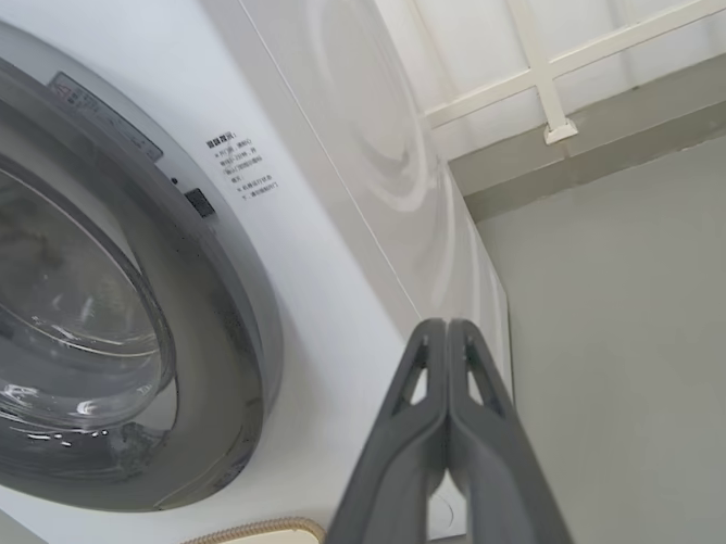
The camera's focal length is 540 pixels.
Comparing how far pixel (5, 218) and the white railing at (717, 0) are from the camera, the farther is the white railing at (717, 0).
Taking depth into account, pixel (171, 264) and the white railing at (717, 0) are 108.0 cm apart.
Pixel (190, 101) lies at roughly 35.0 cm from the camera.
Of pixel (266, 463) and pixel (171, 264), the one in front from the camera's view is pixel (171, 264).
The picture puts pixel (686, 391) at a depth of 58.2 cm.
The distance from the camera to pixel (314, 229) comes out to 38.5 cm.
